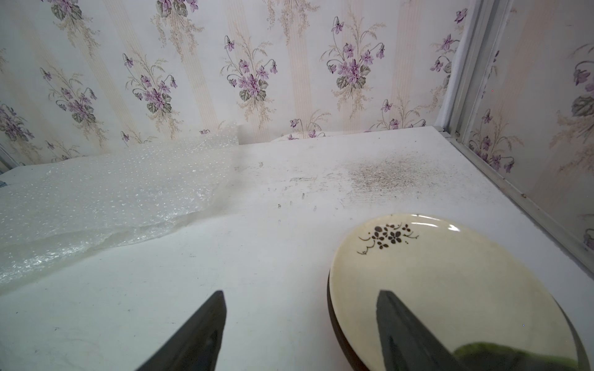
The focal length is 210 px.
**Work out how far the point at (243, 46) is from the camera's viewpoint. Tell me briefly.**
Maybe 16.7 inches.

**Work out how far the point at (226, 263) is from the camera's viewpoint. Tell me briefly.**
Maybe 9.7 inches.

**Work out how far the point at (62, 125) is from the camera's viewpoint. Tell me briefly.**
Maybe 21.1 inches.

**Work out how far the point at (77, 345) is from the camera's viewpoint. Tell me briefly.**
Maybe 7.7 inches.

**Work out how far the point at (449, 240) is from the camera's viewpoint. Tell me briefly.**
Maybe 8.2 inches.

